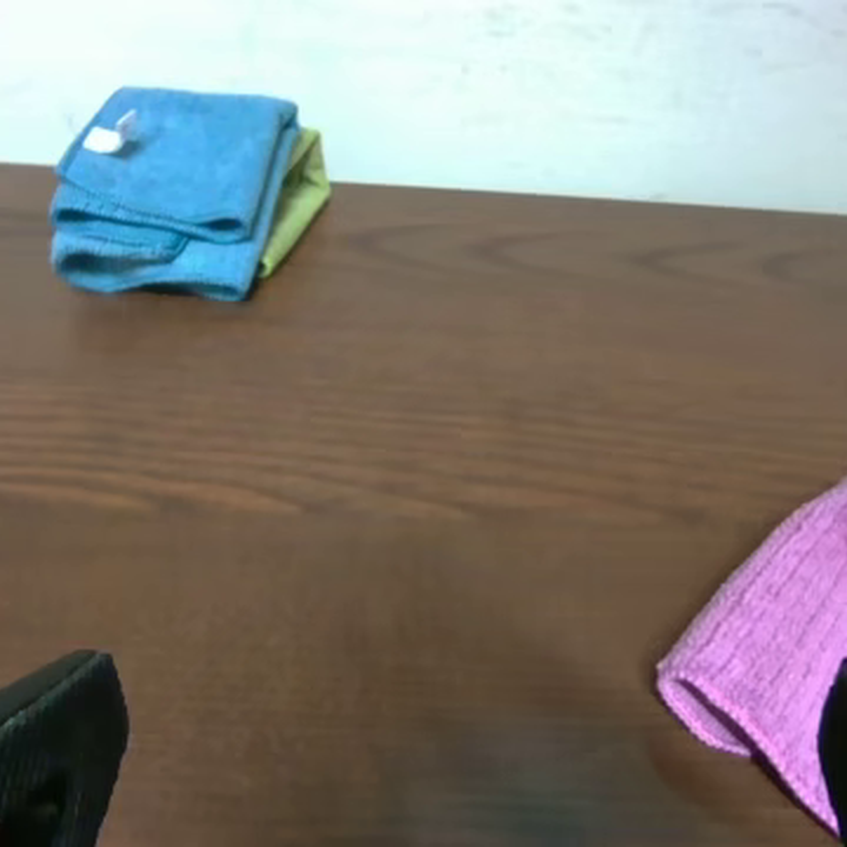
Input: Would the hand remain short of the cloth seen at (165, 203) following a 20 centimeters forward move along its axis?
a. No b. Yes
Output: b
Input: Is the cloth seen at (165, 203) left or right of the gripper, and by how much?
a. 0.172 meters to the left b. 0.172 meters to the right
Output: a
